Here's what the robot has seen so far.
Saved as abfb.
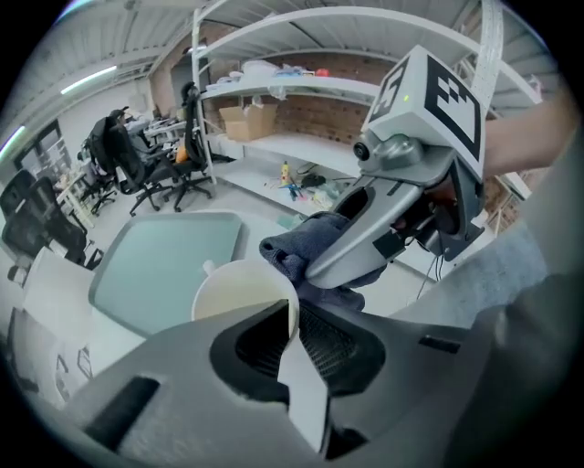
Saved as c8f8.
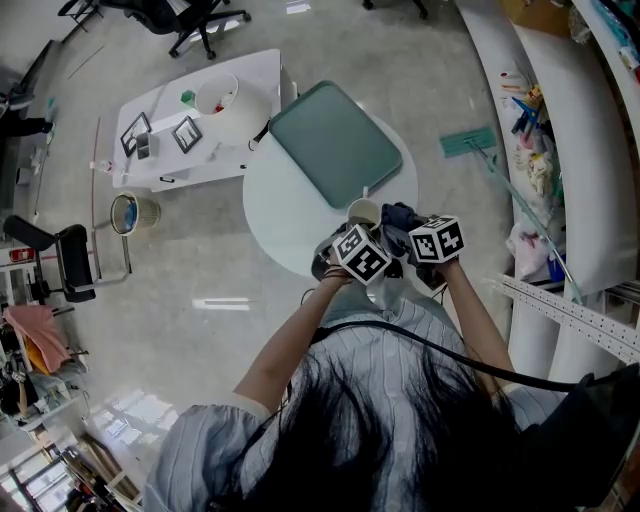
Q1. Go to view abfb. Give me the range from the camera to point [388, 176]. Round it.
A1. Looks like 8 centimetres.

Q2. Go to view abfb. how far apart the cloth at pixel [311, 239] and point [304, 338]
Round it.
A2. Around 8 centimetres, point to point.

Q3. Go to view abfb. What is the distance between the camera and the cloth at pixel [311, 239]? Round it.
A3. Estimated at 11 centimetres.

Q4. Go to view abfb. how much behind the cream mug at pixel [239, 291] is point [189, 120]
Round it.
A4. I'd say 67 centimetres.

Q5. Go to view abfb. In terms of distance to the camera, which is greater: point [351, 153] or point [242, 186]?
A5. Point [242, 186] is the more distant one.

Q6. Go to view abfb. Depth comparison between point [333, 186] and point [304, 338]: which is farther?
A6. Point [333, 186], it's more distant.

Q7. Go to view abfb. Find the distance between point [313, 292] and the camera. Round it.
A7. 12 centimetres or so.

